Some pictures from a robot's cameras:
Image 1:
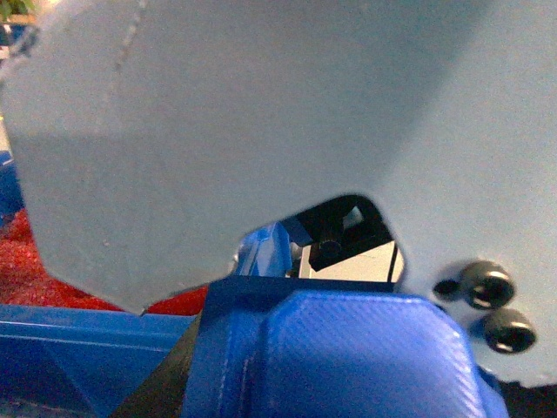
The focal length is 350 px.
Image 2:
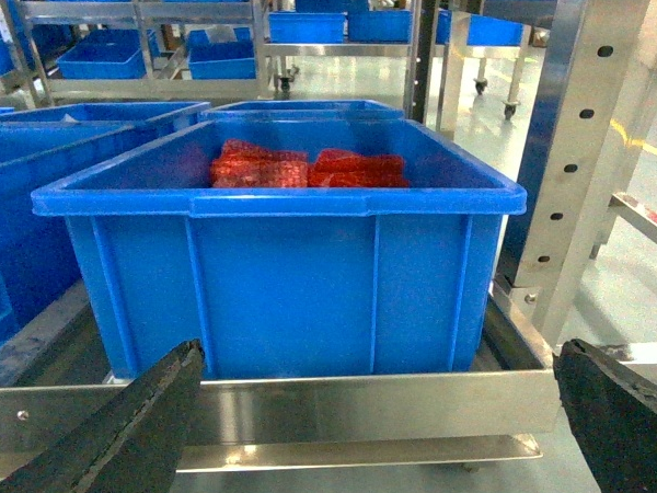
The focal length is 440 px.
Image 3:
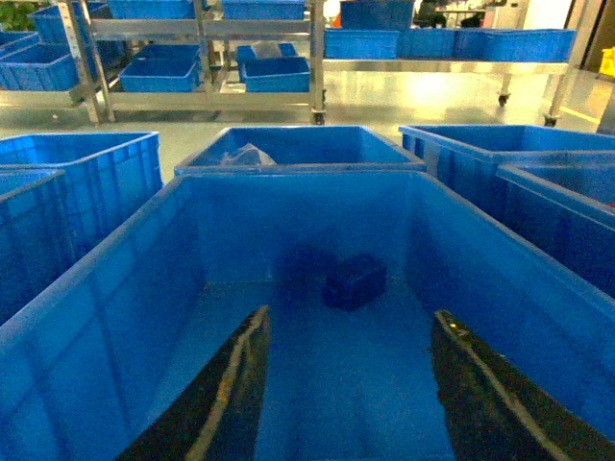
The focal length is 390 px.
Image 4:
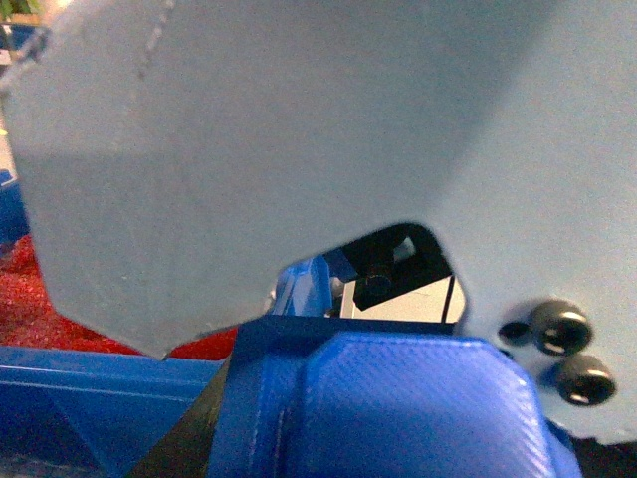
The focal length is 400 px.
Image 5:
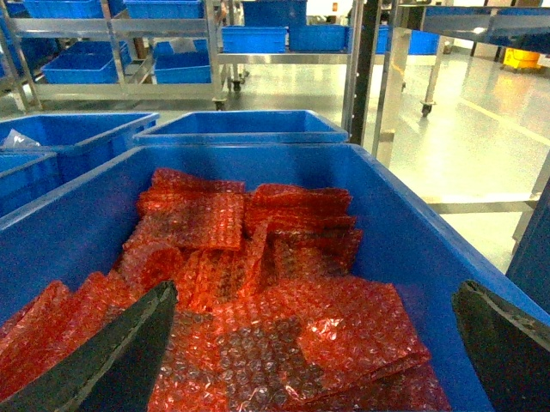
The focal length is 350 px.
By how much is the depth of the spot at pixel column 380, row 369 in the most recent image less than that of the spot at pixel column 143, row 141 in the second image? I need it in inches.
20.3 in
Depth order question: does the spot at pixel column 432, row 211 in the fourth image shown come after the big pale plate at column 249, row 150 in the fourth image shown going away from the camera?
yes
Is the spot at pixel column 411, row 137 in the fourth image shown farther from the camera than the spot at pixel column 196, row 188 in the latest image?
no
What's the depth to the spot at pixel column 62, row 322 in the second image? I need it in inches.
16.6 in
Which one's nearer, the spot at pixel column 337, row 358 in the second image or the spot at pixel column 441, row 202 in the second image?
the spot at pixel column 441, row 202 in the second image
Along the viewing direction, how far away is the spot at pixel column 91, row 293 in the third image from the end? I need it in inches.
9.8 in
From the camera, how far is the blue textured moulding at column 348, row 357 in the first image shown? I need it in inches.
2.1 in
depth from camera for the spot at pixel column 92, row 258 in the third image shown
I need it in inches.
10.4 in
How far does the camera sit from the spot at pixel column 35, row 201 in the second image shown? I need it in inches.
11.8 in
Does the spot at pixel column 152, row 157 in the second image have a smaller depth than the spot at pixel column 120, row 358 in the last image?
no
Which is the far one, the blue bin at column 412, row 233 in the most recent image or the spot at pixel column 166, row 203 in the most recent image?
the spot at pixel column 166, row 203 in the most recent image
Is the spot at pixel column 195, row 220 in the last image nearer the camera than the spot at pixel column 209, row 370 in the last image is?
no
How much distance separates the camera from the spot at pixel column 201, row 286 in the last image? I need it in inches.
12.6 in
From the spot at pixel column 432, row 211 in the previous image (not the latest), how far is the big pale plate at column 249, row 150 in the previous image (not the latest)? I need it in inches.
1.4 in
